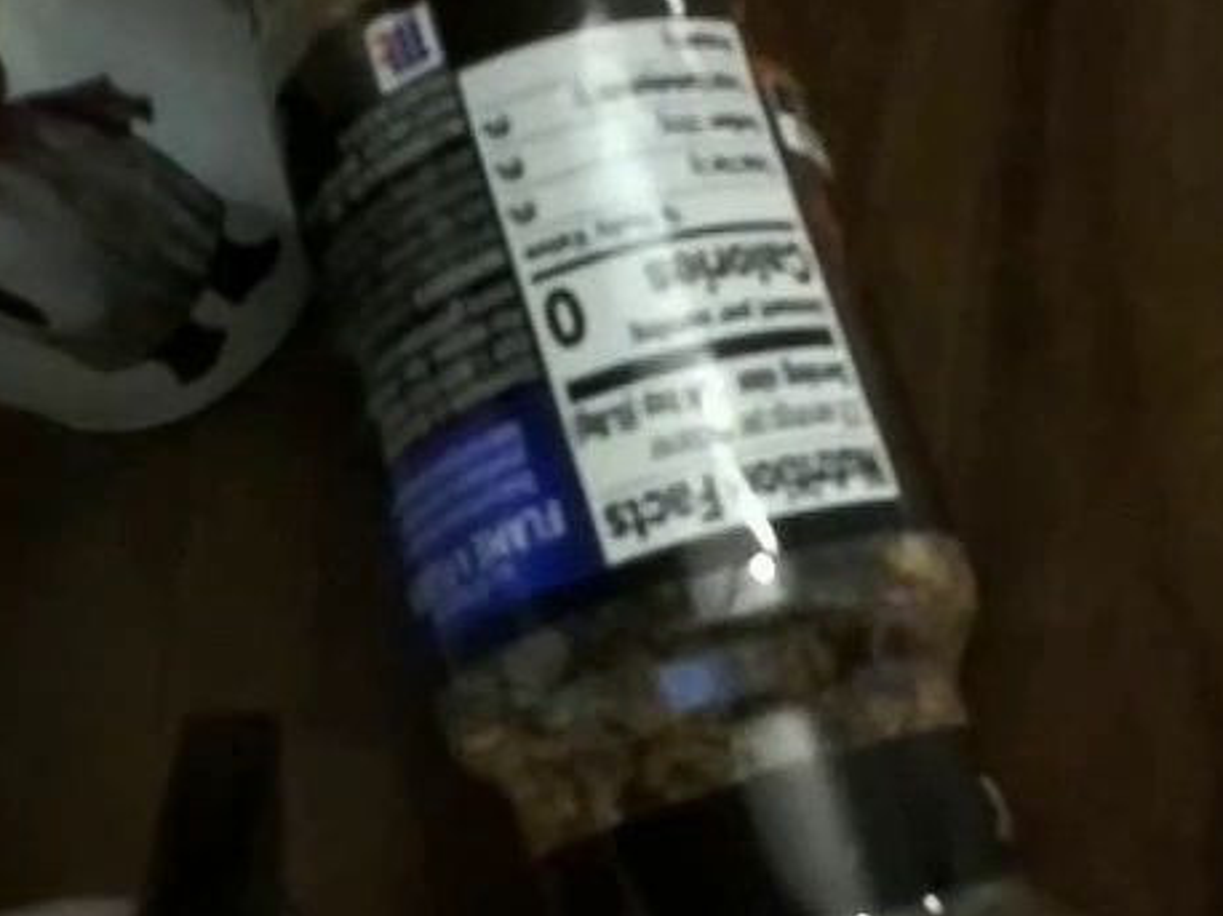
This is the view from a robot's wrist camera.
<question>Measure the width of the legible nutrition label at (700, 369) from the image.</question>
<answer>0.027 metres.</answer>
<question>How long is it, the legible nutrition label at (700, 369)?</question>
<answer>0.047 metres.</answer>
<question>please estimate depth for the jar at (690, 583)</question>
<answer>0.165 metres.</answer>
